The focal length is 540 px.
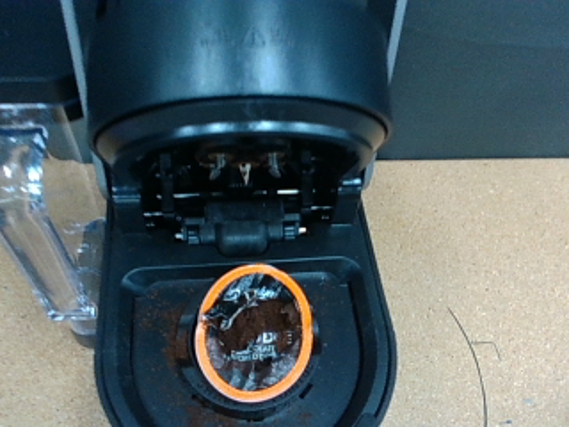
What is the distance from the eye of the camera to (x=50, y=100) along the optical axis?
25.1 cm

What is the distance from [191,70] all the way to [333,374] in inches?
5.28

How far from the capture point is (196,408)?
209 mm

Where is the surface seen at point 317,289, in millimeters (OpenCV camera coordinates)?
(11, 34, 244)

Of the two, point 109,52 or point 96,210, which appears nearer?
point 109,52

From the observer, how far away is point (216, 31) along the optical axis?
0.151 meters

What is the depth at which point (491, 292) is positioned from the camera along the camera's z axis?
55.8 cm

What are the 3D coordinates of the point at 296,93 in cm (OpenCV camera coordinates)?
(0.1, -3.4, 15.3)

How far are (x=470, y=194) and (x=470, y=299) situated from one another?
137 mm

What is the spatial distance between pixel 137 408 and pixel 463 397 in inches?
14.56

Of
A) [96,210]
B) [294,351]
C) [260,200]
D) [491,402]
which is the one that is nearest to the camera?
[294,351]

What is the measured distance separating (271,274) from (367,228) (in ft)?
0.183

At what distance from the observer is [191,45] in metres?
0.152

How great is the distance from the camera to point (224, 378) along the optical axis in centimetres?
20.3

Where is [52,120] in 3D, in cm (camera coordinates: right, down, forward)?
(-11.4, -4.4, 26.1)

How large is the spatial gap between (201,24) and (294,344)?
0.123m

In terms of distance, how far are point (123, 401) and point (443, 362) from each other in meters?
0.376

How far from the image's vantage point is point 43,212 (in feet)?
0.847

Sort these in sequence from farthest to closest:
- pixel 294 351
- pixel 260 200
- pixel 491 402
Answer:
pixel 491 402 → pixel 260 200 → pixel 294 351

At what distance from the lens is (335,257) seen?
0.800ft

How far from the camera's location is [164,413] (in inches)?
8.11

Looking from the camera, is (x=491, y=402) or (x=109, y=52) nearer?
(x=109, y=52)

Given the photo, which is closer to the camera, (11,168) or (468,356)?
(11,168)
